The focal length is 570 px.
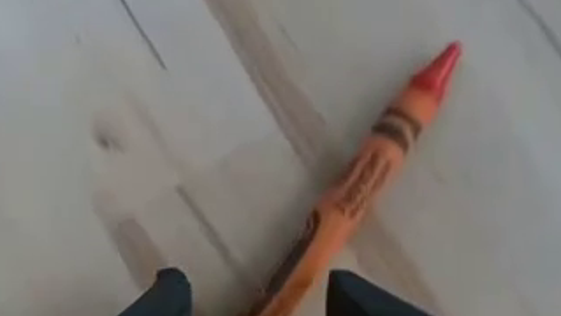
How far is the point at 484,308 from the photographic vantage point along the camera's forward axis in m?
0.122

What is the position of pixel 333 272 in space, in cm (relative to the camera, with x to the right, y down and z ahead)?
(0.9, 2.1, 10.5)

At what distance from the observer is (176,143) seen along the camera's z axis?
12.1cm

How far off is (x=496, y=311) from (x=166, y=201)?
73mm

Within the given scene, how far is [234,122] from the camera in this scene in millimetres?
123

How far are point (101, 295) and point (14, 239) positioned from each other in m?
0.023

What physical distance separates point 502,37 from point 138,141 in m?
0.080

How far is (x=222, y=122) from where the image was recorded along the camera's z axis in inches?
4.82

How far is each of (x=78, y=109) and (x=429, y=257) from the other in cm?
8.1

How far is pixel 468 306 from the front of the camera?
0.122 metres

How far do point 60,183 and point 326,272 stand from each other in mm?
60

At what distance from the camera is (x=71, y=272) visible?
0.117 meters

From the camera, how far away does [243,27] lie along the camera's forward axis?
0.409 ft

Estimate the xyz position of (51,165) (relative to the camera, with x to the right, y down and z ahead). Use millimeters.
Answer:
(-50, 2, 119)

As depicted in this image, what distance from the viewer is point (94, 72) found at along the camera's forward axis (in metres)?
0.122

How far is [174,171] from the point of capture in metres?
0.121

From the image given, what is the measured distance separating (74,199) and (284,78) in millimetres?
52

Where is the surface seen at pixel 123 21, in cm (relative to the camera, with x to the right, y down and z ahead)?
(-3.4, -3.0, 12.3)
